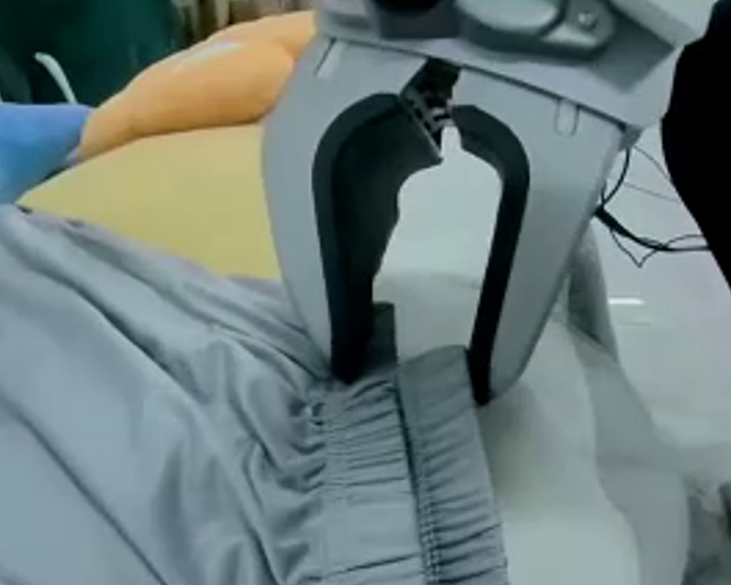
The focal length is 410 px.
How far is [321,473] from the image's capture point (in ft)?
0.382

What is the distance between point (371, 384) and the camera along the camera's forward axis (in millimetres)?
144

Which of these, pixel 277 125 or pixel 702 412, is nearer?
pixel 277 125

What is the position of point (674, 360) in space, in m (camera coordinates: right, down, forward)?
(0.393, 0.060, 0.453)

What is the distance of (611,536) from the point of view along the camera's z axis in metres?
0.116

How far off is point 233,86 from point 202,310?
300 millimetres

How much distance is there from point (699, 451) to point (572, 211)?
1.343ft

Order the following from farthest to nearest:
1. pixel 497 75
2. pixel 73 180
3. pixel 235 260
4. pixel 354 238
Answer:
1. pixel 73 180
2. pixel 235 260
3. pixel 354 238
4. pixel 497 75

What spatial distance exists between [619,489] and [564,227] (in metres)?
0.112

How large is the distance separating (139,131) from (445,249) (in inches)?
12.60

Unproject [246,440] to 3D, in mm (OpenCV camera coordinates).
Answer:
(-39, 44, 125)

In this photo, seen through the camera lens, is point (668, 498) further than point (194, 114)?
No

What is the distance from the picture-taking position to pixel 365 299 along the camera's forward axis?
16.0cm

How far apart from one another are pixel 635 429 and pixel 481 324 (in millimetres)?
126

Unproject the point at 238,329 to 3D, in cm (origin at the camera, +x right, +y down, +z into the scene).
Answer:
(-5.0, 1.3, 16.7)

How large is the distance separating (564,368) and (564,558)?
0.116 meters

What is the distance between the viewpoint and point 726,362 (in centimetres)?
44.7

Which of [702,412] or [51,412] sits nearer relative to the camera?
[51,412]

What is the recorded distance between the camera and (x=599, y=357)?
233mm

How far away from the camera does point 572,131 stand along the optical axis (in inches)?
4.52

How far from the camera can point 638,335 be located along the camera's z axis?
0.492 metres

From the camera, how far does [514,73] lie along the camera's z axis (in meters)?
0.118

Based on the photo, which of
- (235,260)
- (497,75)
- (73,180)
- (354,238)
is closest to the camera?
(497,75)
